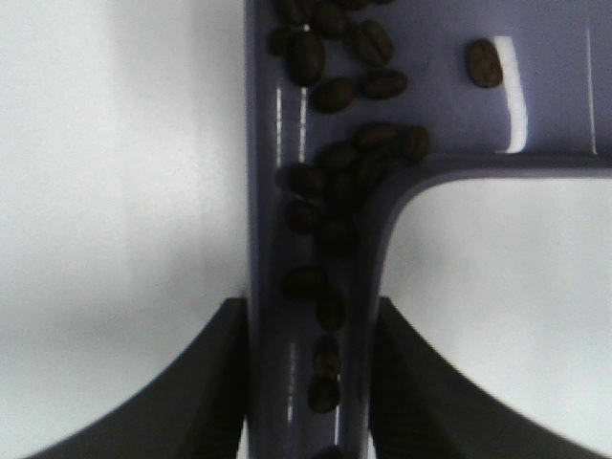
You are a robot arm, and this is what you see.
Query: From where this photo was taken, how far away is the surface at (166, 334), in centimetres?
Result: Depth: 12.2 centimetres.
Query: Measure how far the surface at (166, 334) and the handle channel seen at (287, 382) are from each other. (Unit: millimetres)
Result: That's roughly 34 millimetres.
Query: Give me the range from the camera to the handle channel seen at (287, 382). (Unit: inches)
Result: The depth is 4.9 inches.
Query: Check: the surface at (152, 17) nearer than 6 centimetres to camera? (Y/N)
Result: N.
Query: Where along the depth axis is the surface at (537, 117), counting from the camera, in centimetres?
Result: The depth is 12.2 centimetres.
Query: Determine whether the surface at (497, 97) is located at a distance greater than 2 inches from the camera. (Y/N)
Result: Y.
